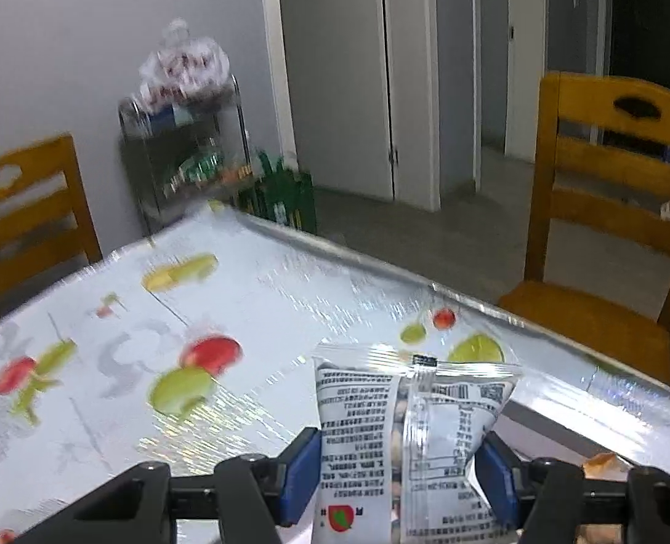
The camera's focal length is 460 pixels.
Looking through the camera, point (347, 103) is about 8 feet away.
The vector from point (108, 135) to point (435, 335) has a length of 4 feet.
The front-to-back separation from point (167, 461) back to point (225, 120) is 4 feet.
